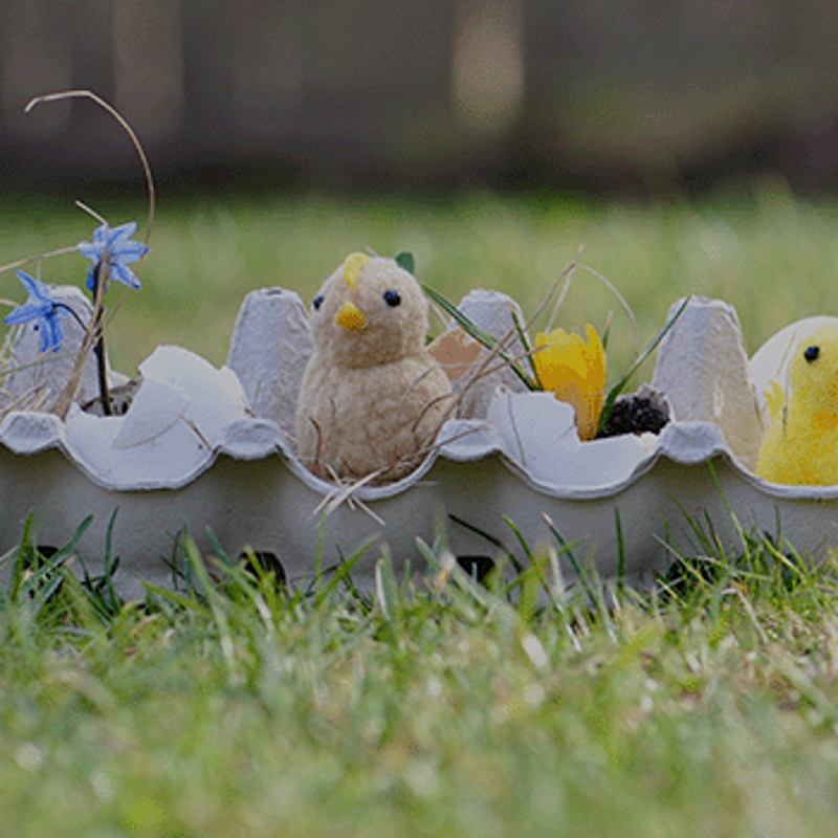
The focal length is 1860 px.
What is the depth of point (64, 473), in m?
0.397
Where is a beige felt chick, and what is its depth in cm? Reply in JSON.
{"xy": [370, 375], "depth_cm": 39.9}
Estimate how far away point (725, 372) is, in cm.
44.1
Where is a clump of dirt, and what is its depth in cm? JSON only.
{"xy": [637, 415], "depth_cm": 43.1}
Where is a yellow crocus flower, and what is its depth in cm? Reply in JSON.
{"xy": [573, 373], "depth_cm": 41.7}
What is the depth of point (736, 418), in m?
0.441
